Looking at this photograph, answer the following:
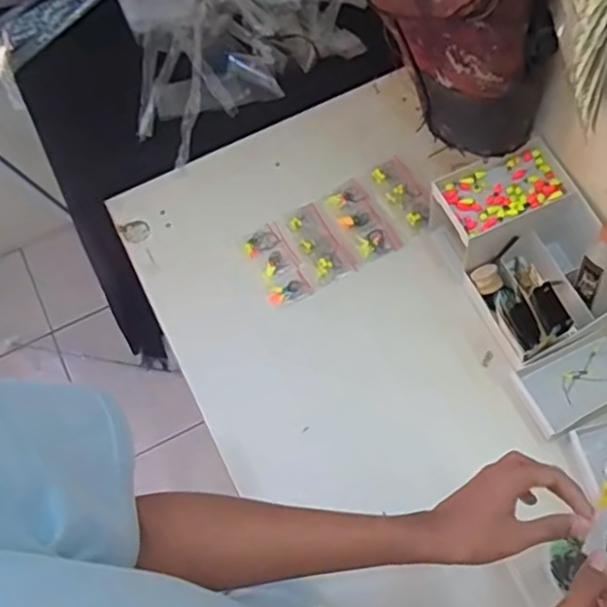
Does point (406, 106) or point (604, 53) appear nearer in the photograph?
point (604, 53)

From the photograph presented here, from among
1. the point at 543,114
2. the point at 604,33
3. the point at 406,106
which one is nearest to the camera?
the point at 604,33

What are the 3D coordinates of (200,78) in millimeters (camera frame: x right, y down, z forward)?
(-138, -306, 936)

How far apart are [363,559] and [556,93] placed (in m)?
0.545

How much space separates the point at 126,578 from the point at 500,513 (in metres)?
0.281

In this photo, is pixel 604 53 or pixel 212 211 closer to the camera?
pixel 604 53

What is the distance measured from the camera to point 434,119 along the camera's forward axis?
29.56 inches

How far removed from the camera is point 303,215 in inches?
33.58

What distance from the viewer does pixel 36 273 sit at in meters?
1.803

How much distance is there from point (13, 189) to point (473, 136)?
1115 mm

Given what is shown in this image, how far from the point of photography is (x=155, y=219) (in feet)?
2.916

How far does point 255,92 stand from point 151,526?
0.692 meters

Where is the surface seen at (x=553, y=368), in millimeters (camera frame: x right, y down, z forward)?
(292, 76, 715)

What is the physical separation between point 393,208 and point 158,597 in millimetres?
615

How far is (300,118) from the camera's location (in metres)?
0.937

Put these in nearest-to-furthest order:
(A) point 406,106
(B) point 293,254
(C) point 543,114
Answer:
(C) point 543,114
(B) point 293,254
(A) point 406,106

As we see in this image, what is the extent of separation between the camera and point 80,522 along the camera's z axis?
1.066 ft

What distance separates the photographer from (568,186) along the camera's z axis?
720 millimetres

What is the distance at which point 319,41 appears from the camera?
0.940m

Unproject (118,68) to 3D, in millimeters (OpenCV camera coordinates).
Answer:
(-266, -338, 1007)

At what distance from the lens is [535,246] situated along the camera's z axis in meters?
0.743

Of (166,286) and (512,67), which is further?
(166,286)

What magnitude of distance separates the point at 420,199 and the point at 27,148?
2.997 feet
